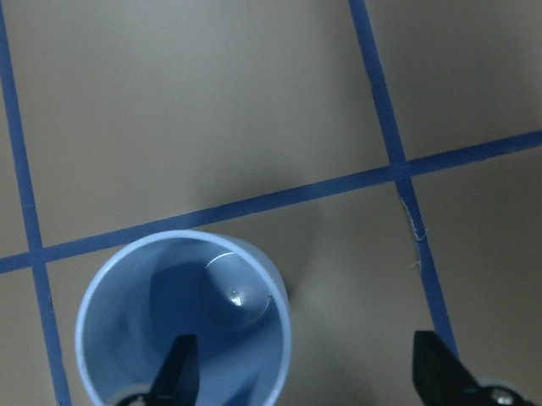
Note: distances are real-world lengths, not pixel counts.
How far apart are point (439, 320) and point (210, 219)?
0.153 m

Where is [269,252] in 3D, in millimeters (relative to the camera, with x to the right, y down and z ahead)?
(-2, 30, 245)

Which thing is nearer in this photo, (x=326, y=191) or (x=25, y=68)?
(x=326, y=191)

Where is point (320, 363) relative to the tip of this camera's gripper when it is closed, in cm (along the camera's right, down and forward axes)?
(1.7, 4.0, 8.0)

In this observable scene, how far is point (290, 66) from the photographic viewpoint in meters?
0.251

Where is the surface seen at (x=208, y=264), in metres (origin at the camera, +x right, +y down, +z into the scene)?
(-0.040, 0.037, 0.243)

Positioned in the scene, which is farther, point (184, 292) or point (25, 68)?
point (25, 68)

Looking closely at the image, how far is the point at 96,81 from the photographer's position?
26.0cm

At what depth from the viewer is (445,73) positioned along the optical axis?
243 millimetres

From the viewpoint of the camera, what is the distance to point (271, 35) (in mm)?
253

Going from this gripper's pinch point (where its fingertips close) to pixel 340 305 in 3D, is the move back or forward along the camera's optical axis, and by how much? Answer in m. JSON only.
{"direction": "forward", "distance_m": 0.081}

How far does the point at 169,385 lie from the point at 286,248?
134mm

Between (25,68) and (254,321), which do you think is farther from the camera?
(25,68)

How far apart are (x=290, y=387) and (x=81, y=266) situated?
0.504 ft

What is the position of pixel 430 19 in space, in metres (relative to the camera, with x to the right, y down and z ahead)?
(0.099, -0.116, 0.245)

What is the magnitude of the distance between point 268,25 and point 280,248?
14.3cm

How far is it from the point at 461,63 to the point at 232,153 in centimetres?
15.3

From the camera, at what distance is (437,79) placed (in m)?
0.243

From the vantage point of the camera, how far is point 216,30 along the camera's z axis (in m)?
0.256

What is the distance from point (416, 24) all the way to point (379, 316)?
0.184 metres

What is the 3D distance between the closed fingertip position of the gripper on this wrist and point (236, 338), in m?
0.084

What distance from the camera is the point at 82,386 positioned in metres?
0.250

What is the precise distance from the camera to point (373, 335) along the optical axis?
0.239m

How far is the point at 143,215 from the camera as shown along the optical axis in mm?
252

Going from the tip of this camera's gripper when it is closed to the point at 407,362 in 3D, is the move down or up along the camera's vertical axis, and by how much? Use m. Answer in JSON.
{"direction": "down", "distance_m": 0.038}
